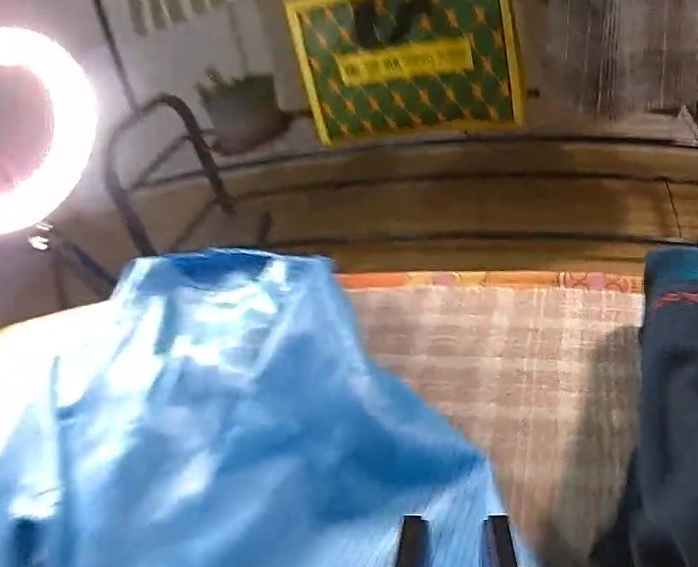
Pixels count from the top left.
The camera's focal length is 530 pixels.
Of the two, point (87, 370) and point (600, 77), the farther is point (600, 77).
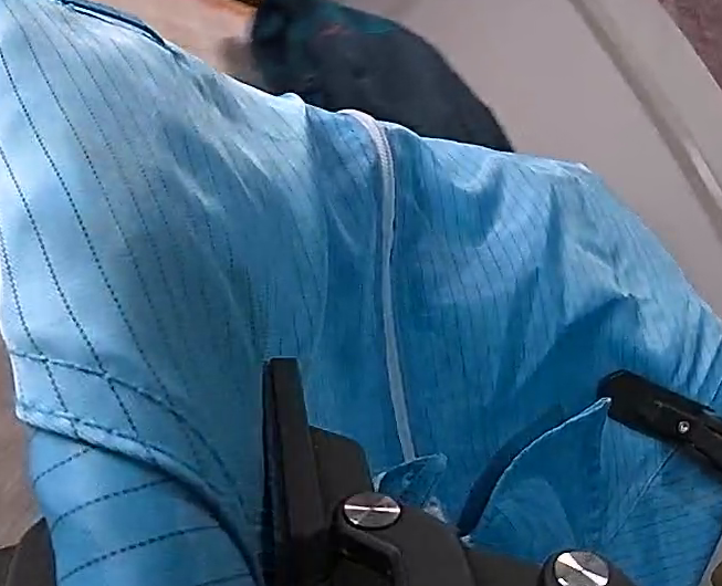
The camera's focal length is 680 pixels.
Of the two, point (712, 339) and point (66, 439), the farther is point (712, 339).
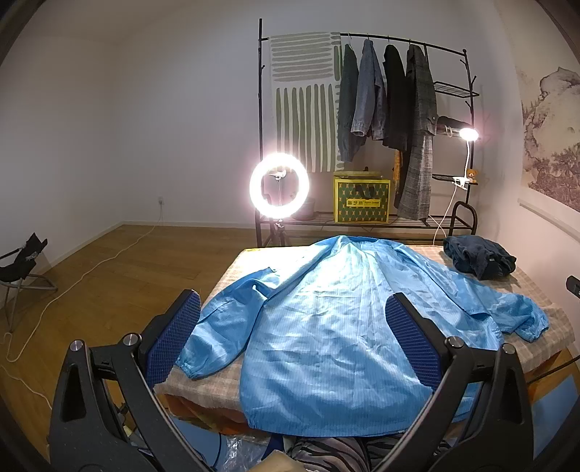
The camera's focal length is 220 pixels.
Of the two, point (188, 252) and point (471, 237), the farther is point (188, 252).
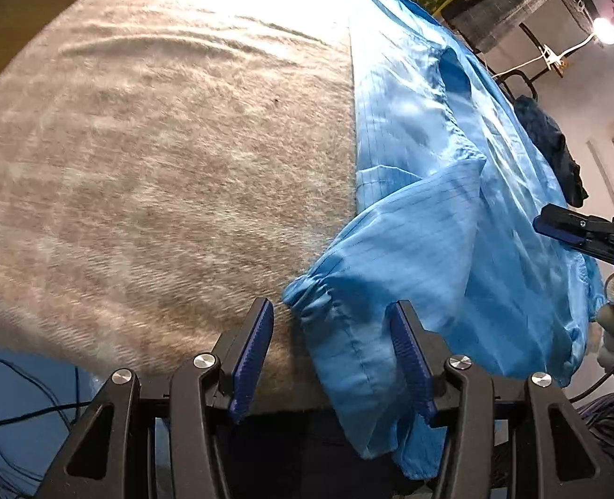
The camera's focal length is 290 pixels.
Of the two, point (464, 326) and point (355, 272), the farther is point (464, 326).
